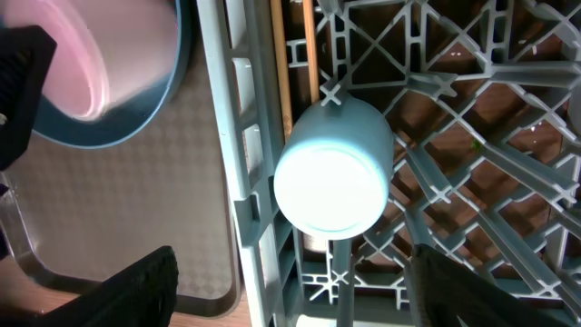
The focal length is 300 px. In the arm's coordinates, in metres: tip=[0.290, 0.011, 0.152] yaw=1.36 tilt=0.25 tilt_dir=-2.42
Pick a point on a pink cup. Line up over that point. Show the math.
Pink cup: pixel (113, 35)
Where the gripper would land: (310, 201)
Offset right in the image ≈ -0.122 m
Offset up in the image ≈ 0.083 m
Image right, in the arm's axes = (cos(yaw), sin(yaw)) = (cos(1.36), sin(1.36)) = (0.209, 0.978)
Image up, in the arm's axes = (-sin(yaw), cos(yaw)) = (-0.978, 0.209)
Move = offset right * image right + offset up * image up = -0.122 * (0.209, 0.978) + 0.083 * (-0.978, 0.209) = (-0.107, -0.102) m
Target = tip + move = (0.290, 0.011) + (-0.107, -0.102) = (0.183, -0.091) m
Length of the move = sqrt((-0.107)^2 + (-0.102)^2) = 0.148 m
Lined up already (within 0.02 m)? 0.148 >= 0.02, so no
